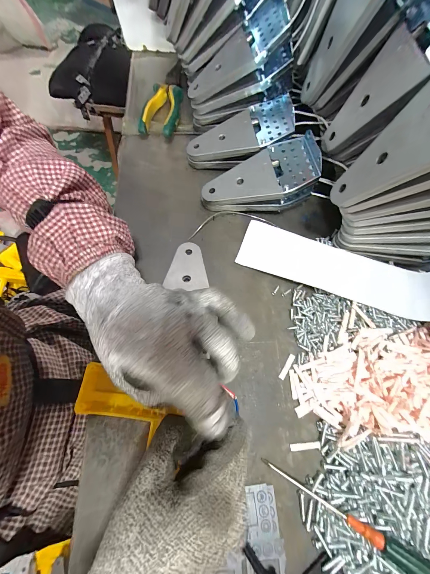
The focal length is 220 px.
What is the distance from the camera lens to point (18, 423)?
24.3cm

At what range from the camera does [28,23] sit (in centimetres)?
154.1

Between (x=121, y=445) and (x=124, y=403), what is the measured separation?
0.04m

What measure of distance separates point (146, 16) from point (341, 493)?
66.9 centimetres

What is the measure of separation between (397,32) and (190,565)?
405 mm

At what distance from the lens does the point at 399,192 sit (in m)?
0.19

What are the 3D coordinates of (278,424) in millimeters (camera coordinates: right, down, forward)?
(65, 140, 227)

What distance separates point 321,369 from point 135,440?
0.662ft

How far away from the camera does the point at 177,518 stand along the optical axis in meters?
0.12

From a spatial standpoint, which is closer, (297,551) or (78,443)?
(297,551)

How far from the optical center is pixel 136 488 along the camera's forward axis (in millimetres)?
138

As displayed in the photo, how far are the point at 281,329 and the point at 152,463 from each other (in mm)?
178

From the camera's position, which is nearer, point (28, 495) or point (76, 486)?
point (28, 495)

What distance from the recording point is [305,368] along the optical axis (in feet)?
0.78

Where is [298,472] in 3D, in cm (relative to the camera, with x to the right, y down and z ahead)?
(8.0, 17.8, 21.4)

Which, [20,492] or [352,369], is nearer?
[352,369]

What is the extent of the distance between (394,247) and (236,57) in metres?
0.30

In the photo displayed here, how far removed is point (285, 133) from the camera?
274 millimetres

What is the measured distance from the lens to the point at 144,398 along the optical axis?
167 millimetres

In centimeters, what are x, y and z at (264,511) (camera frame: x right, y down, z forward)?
(4.5, 20.3, 20.2)

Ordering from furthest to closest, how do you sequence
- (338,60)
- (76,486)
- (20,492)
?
1. (76,486)
2. (20,492)
3. (338,60)

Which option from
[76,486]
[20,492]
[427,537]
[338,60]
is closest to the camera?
[427,537]

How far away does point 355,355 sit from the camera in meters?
0.23
